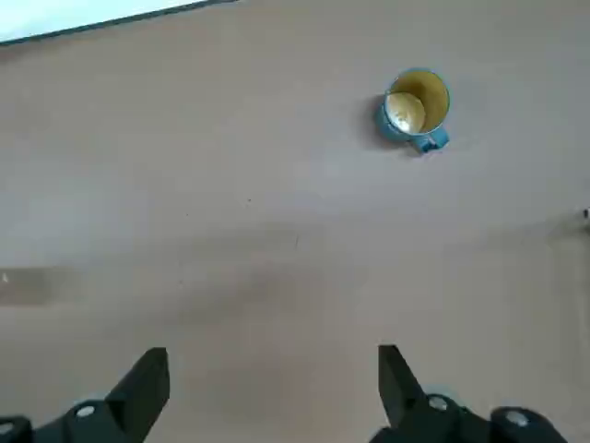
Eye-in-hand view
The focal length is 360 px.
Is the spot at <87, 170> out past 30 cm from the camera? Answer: Yes
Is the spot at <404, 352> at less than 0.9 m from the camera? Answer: Yes
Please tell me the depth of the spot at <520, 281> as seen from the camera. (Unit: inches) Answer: The camera is 21.1 in from the spot at <520, 281>.
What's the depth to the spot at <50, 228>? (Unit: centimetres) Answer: 57.9 cm from the camera.
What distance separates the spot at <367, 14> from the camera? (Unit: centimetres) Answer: The depth is 52.0 cm.
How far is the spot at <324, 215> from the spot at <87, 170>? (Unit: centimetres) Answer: About 38.6 cm, straight-line.
